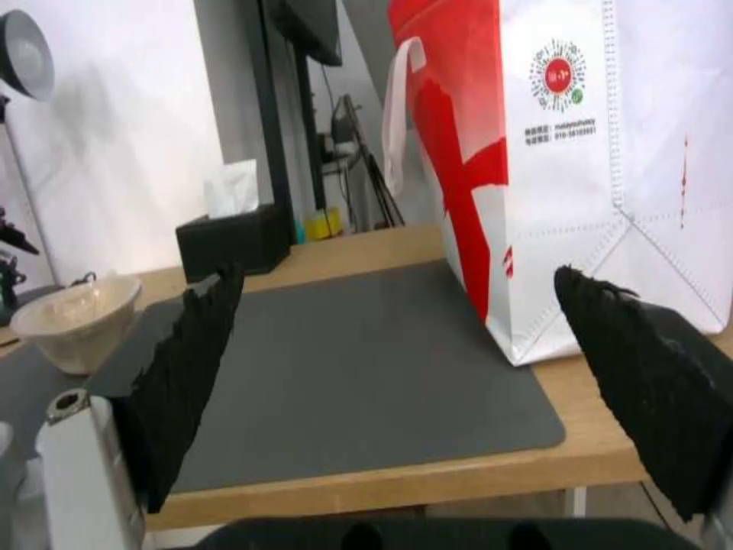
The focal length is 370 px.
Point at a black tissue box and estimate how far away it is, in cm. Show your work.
Position in the image: (253, 239)
Endpoints: (181, 255), (288, 234)
Size in pixels = √((288 − 181)² + (255 − 234)²) = 109 px
Actual size ≈ 22.8 cm
Distance from the camera = focal length × actual size / size in pixels = 370 × 22.8 / 109 = 77.4 cm
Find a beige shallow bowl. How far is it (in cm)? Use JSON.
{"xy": [82, 327], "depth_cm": 44.4}
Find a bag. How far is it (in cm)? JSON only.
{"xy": [573, 119], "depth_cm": 31.4}
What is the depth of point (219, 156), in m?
0.912
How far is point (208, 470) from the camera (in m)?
0.329
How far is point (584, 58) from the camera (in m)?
0.308
